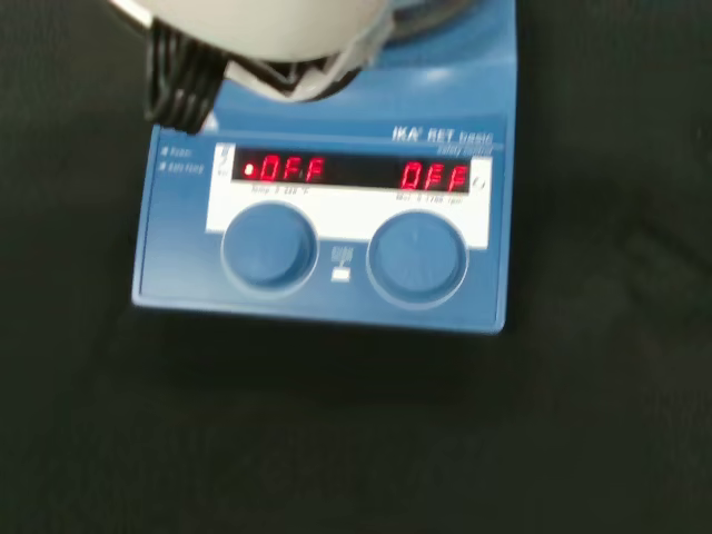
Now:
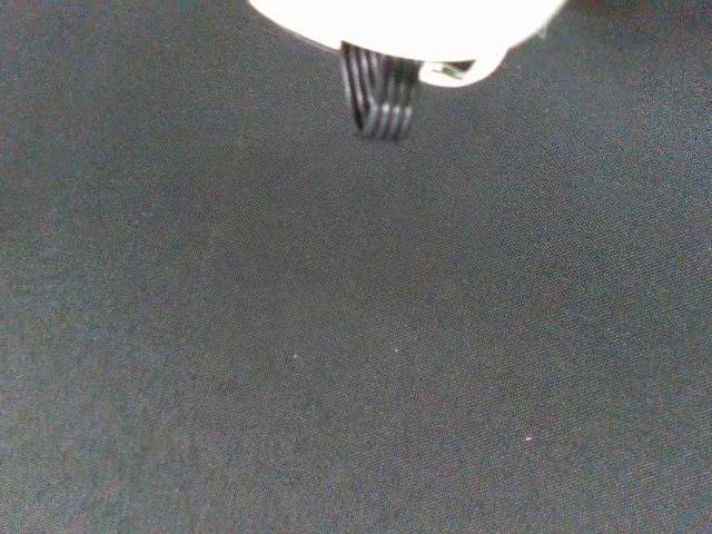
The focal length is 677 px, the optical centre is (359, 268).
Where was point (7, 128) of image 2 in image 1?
out of view
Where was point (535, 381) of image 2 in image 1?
out of view
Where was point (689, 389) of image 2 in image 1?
out of view
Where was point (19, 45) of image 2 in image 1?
out of view
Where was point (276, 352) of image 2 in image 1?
out of view
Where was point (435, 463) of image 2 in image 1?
out of view
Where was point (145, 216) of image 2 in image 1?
out of view
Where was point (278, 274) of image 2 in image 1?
out of view
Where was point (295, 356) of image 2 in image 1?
out of view
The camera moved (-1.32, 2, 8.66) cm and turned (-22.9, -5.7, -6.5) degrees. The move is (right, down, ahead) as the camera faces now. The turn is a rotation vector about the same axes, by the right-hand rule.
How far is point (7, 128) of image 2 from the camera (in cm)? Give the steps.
Same point in image 1: out of view, so can't triangulate
Estimated depth ≈ 21.9 cm
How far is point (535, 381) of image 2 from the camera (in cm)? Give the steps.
Same point in image 1: out of view, so can't triangulate
Estimated depth ≈ 19.7 cm
